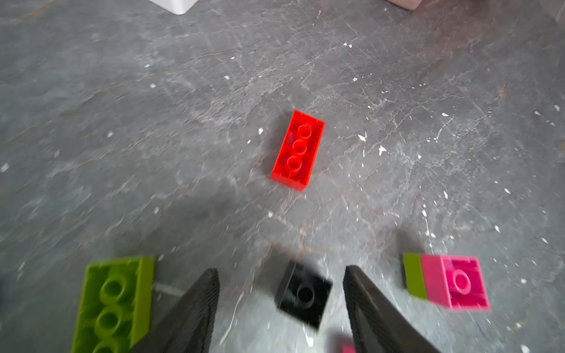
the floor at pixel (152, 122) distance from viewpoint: 184 millimetres.
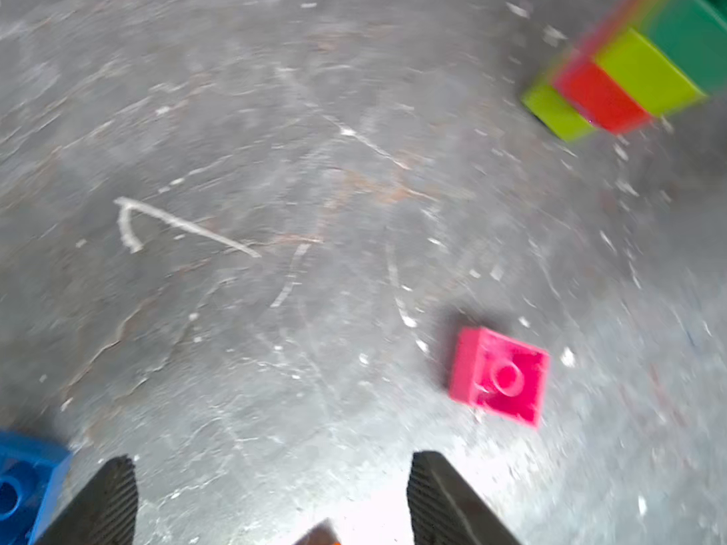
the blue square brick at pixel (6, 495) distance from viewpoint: 150 millimetres.
